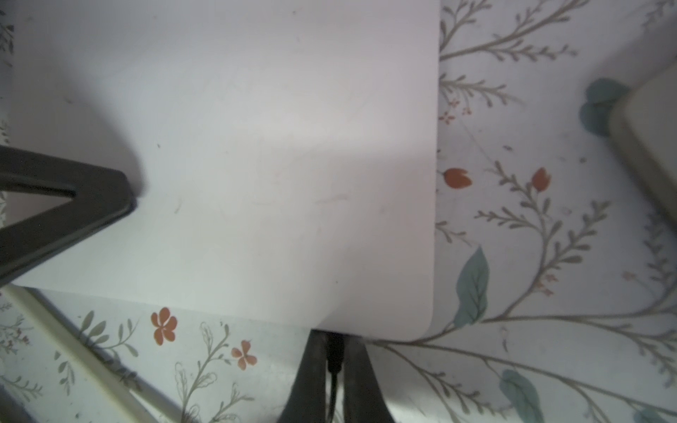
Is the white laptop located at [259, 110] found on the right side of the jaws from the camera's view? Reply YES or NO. NO
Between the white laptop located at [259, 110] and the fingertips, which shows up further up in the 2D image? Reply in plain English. The white laptop located at [259, 110] is further up in the 2D image.
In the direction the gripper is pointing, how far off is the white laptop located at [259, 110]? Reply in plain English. The white laptop located at [259, 110] is 3.3 centimeters ahead.
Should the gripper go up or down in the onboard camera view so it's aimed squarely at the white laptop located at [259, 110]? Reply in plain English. The gripper should go up.
